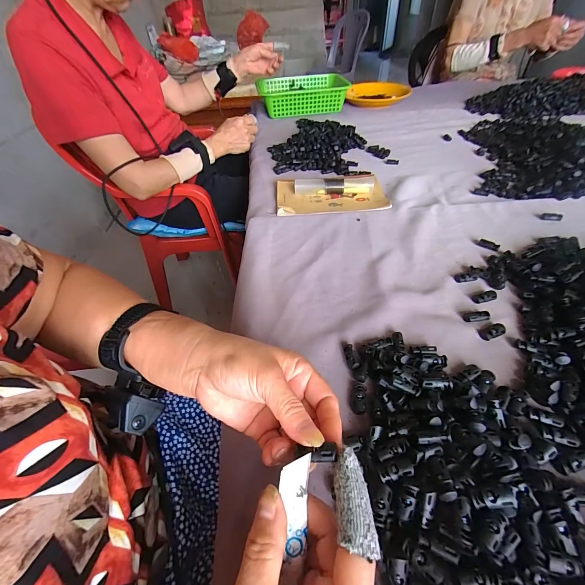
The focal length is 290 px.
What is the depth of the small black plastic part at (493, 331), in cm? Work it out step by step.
Endpoints: (479, 336), (504, 326)
True span ≈ 3.1 cm
Span in the image = √((504 − 479)² + (336 − 326)²) = 27 px
Distance = focal length × true span / span in the image = 290 × 3.1 / 27 = 33.3 cm
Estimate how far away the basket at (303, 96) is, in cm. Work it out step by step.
Endpoints: (258, 92), (351, 85)
True span ≈ 32.5 cm
Span in the image = √((351 − 258)² + (92 − 85)²) = 93 px
Distance = focal length × true span / span in the image = 290 × 32.5 / 93 = 101.3 cm
